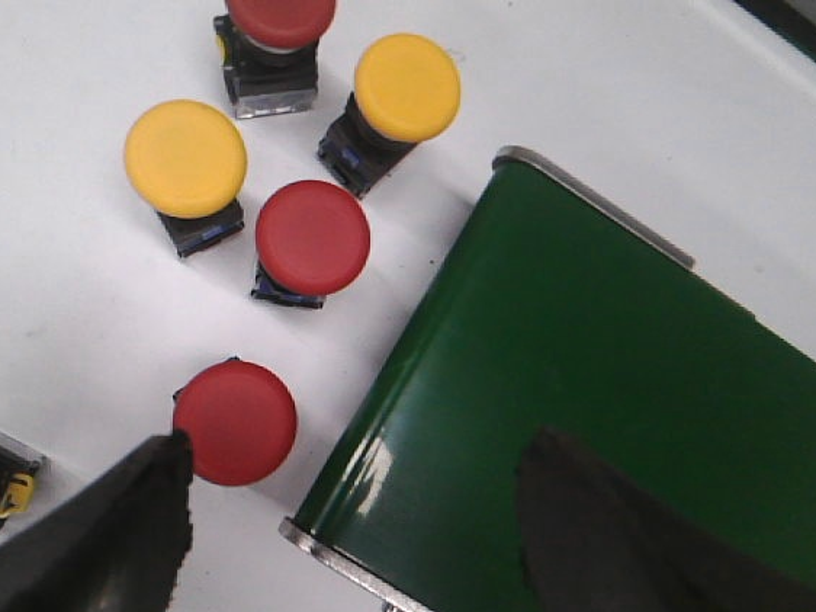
Depth of the red button near (x=237, y=417) from the viewer?
8.7 inches.

For my lab report, what is the width of the yellow button near (x=186, y=151)?
1.5 inches.

What distance separates the yellow button near (x=186, y=151) from the camera?
9.0 inches.

